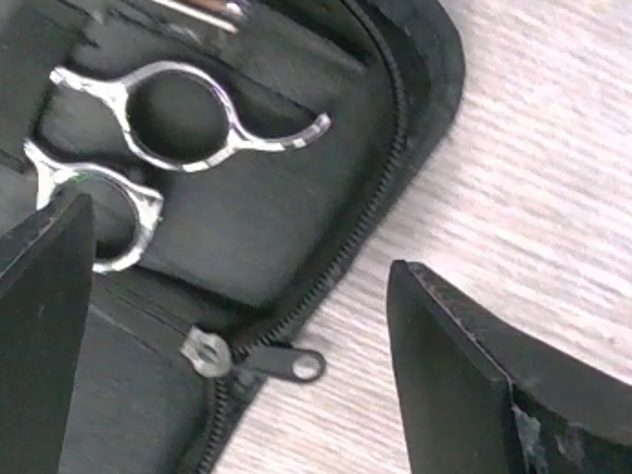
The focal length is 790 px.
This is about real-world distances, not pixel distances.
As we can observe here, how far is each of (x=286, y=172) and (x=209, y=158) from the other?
1.8 cm

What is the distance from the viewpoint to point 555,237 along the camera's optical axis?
0.192 m

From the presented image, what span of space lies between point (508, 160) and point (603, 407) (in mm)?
109

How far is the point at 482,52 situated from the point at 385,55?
0.076 feet

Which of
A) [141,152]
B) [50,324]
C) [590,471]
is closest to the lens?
[590,471]

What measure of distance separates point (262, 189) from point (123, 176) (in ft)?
0.105

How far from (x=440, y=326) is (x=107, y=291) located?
106mm

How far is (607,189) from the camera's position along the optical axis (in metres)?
0.187

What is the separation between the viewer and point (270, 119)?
176mm

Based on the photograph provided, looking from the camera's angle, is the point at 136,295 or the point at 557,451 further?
the point at 136,295

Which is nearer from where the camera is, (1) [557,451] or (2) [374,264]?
(1) [557,451]

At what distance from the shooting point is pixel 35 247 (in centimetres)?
12.5

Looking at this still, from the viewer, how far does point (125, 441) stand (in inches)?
8.09

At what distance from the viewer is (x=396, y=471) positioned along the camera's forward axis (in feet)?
0.730

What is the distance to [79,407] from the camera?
0.200 metres

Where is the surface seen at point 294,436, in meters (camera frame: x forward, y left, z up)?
(0.219, 0.007, -0.054)

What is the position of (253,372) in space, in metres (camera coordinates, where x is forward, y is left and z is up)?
(0.201, 0.016, -0.034)

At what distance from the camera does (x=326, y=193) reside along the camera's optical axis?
18.3 centimetres

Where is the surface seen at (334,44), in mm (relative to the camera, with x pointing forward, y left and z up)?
(166, -4, 41)

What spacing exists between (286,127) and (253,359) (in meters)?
0.060

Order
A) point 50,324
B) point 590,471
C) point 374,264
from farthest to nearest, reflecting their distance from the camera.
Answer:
1. point 374,264
2. point 50,324
3. point 590,471

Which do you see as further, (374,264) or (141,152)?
(374,264)

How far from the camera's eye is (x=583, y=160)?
0.184 metres
